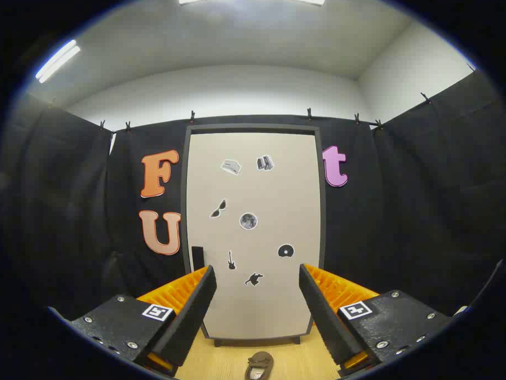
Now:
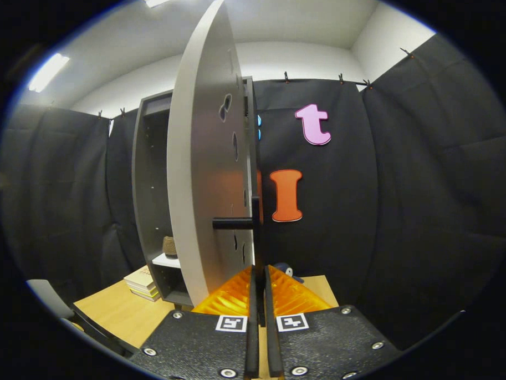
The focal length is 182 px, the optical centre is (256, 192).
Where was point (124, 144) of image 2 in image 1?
[129, 165]
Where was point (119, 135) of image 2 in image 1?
[122, 153]
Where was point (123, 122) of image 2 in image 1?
[128, 139]
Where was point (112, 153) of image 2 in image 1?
[112, 172]
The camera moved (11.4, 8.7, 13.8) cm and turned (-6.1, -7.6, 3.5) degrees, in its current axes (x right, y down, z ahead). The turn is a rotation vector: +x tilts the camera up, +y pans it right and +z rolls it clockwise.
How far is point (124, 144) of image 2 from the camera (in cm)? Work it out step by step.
Match in image 1: (129, 165)
Lens distortion: too large to triangulate
Depth ≈ 89.8 cm
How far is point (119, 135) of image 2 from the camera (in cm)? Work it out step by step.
Match in image 1: (122, 153)
Lens distortion: too large to triangulate
Depth ≈ 90.8 cm
